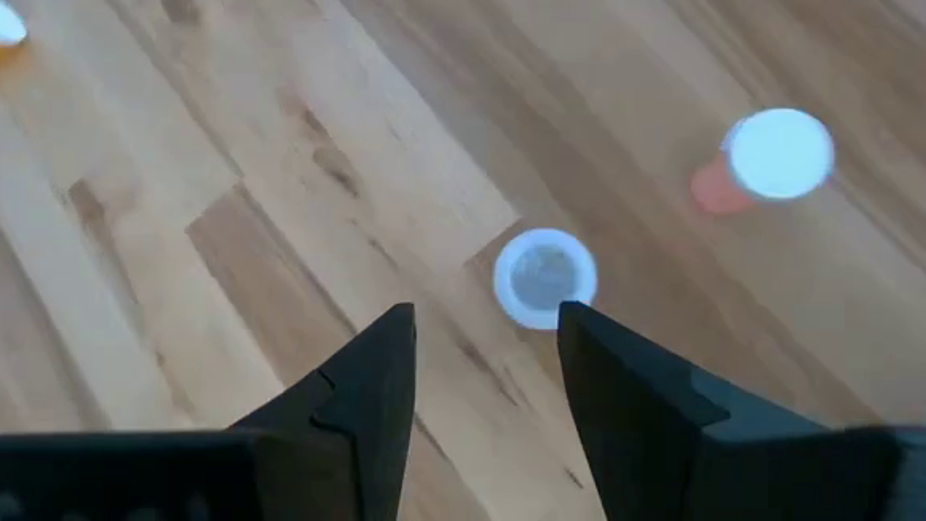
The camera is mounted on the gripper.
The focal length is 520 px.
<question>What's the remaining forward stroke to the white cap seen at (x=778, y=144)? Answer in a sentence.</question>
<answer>The axial distance from the jaws to the white cap seen at (x=778, y=144) is 5cm.</answer>
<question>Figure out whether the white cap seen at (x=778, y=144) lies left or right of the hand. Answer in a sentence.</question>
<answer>With respect to the fingers, the white cap seen at (x=778, y=144) is located on the right.</answer>
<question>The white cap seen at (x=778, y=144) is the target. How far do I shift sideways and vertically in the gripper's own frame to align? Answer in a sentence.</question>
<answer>To center the white cap seen at (x=778, y=144) on the tool axis, the gripper moves 8cm right and 3cm up.</answer>
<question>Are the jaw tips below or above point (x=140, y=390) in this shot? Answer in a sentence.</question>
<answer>In the shot, the jaw tips are above point (x=140, y=390).</answer>
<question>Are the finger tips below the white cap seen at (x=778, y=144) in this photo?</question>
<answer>Yes.</answer>
